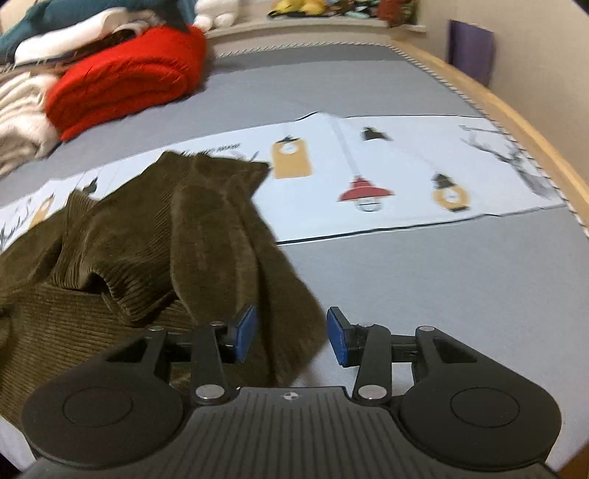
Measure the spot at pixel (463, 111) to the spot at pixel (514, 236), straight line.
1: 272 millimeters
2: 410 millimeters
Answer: 2
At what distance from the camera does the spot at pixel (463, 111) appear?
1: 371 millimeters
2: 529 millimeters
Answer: 2
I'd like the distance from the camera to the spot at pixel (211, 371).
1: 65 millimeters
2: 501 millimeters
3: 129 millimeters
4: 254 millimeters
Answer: 1
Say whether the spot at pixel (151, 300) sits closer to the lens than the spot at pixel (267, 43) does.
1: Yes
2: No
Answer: 1
